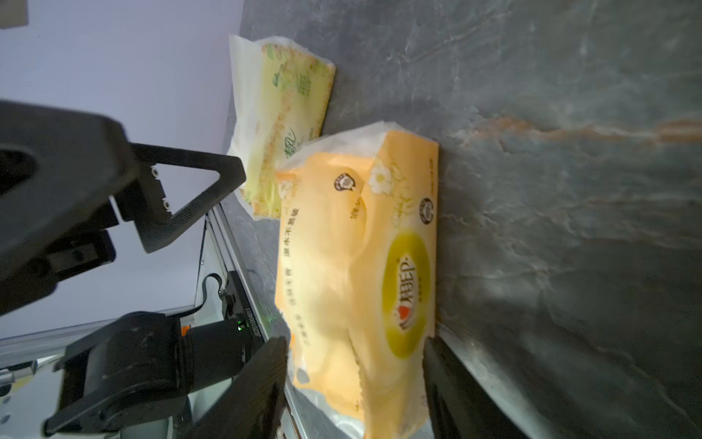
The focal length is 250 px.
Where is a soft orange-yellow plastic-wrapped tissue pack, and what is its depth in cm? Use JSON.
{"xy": [357, 185], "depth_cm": 8.9}
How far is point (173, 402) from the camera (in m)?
0.228
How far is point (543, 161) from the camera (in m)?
0.088
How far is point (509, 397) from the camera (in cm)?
9.5
